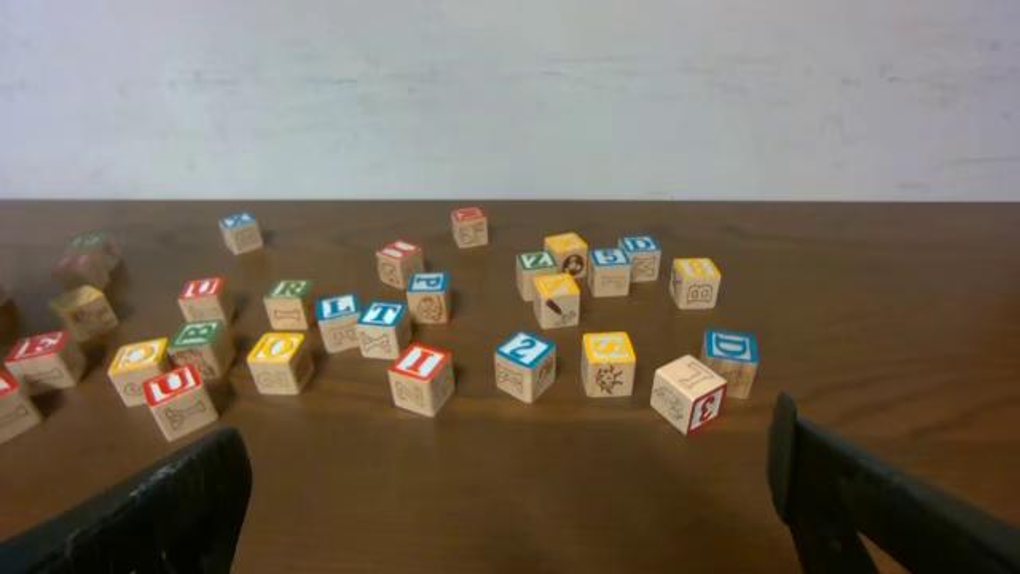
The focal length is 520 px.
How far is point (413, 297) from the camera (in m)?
0.399
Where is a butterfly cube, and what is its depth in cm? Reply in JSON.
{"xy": [689, 388], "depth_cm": 29.6}
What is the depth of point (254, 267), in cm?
50.2
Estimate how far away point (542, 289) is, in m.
0.391
